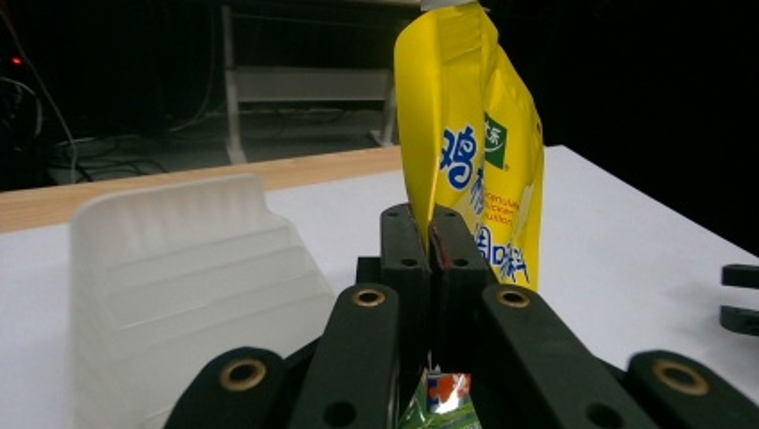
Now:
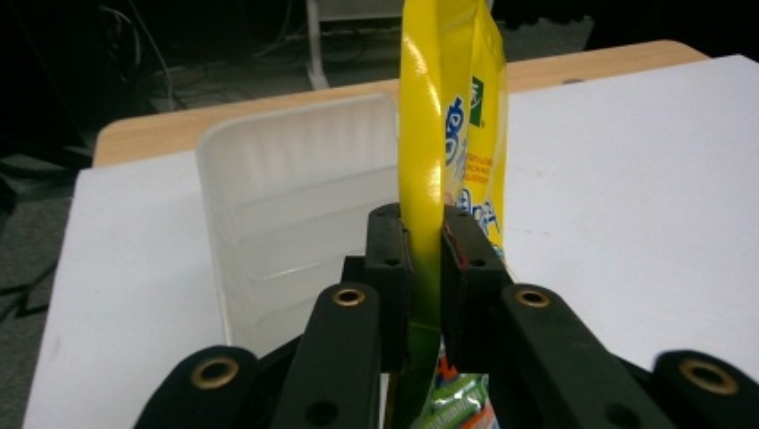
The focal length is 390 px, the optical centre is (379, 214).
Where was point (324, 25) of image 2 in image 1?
[244, 105]
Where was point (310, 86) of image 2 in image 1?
[228, 160]
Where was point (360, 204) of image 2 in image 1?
[226, 265]
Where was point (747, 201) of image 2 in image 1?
[558, 256]
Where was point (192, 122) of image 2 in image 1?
[83, 195]
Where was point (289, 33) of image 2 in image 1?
[208, 110]
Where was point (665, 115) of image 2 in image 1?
hidden
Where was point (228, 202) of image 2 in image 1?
[100, 267]
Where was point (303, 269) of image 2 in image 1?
[165, 322]
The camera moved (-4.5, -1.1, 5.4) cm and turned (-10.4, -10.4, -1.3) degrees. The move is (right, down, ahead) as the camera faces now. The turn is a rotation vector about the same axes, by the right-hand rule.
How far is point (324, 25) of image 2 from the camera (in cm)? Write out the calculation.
Match in image 1: (244, 105)
Lens distortion: small
Corrected for the turn = (244, 105) rotated by (10.4, 10.4, 1.3) degrees = (316, 28)
Parallax in x = 316 − 324 = -8 px, too small to triangulate
Estimated depth ≈ 174.3 cm
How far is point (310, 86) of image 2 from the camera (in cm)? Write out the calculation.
Match in image 1: (228, 160)
Lens distortion: small
Corrected for the turn = (228, 160) rotated by (10.4, 10.4, 1.3) degrees = (302, 87)
Parallax in x = 302 − 310 = -8 px, too small to triangulate
Estimated depth ≈ 158.7 cm
